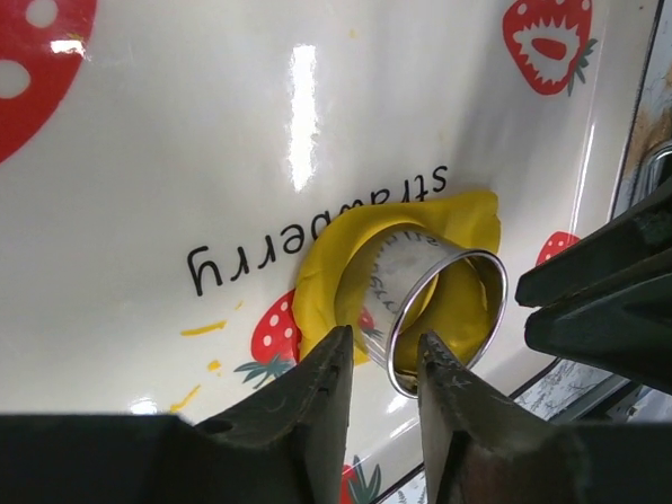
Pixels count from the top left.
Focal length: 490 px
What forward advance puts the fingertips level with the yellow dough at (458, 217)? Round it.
roughly 7 centimetres
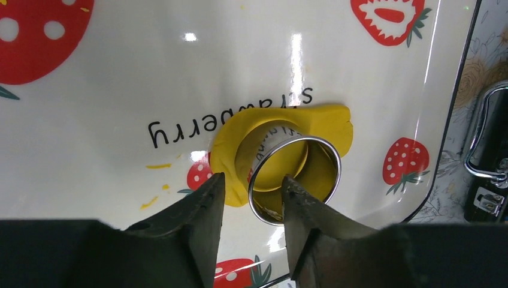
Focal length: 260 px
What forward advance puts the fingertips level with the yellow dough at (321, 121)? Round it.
roughly 5 centimetres
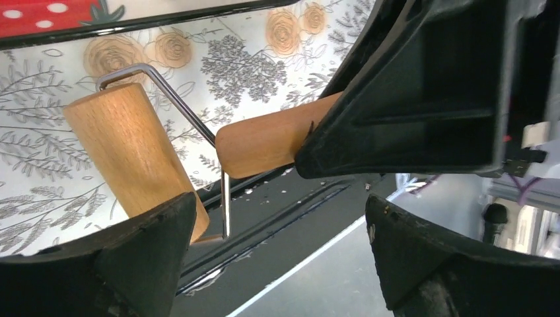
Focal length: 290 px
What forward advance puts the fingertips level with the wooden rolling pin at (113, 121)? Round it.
roughly 2 centimetres
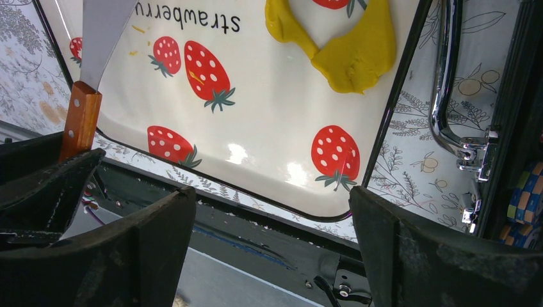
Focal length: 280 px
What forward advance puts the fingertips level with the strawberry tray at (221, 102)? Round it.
roughly 12 centimetres
